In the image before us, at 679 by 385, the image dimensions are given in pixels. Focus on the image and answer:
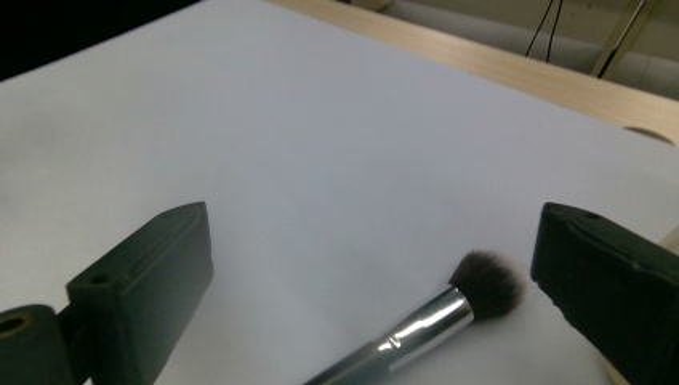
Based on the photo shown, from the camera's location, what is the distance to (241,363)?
176 millimetres

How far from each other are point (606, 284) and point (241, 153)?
254 mm

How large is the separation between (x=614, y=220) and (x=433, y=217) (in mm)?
112

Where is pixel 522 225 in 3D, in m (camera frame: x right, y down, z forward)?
(0.117, 0.021, 0.220)

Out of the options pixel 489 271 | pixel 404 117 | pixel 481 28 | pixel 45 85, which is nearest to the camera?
pixel 489 271

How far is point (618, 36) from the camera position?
1.122m

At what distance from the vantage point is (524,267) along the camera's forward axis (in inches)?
7.91

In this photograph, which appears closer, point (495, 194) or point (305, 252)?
point (305, 252)

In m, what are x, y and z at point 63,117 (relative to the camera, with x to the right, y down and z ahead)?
(-0.259, -0.069, 0.324)

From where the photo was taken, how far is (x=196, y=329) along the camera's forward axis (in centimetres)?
18.8

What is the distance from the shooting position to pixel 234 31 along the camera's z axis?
425 millimetres

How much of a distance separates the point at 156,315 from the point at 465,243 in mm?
188

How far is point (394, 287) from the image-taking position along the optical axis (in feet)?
0.646

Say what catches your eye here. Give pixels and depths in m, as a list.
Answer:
- makeup brush (415, 320): 0.170 m

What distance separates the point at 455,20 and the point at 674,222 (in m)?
1.414

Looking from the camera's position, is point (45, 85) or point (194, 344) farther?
point (45, 85)

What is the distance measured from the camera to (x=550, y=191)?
0.236 metres

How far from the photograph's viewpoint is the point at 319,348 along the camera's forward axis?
0.178m
